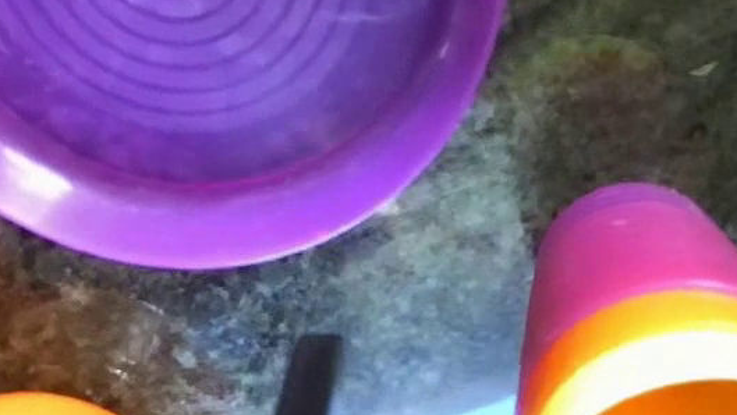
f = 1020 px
depth to point [185, 365]: 35.1 centimeters.
point [392, 336] depth estimate: 33.9 centimeters.
sensor-to-point [187, 368] distance: 35.2 centimeters.
closer to camera (point [584, 365] vs point [439, 361]): Point [584, 365].
depth to point [96, 94]: 30.9 centimeters.
point [439, 361] distance from point [185, 365]: 8.7 centimeters.
